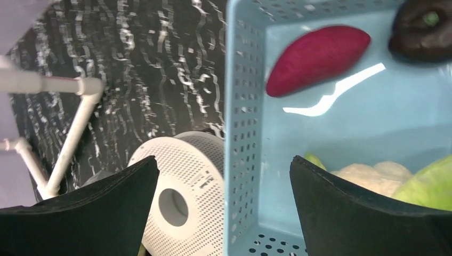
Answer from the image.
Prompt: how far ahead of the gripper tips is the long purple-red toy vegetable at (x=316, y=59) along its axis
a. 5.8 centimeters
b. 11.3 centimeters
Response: b

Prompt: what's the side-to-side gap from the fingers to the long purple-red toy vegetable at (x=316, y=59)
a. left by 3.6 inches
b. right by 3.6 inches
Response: b

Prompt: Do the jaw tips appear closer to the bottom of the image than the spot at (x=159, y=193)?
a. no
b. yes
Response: a

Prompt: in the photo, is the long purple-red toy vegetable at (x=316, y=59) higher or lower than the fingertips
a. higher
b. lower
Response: a

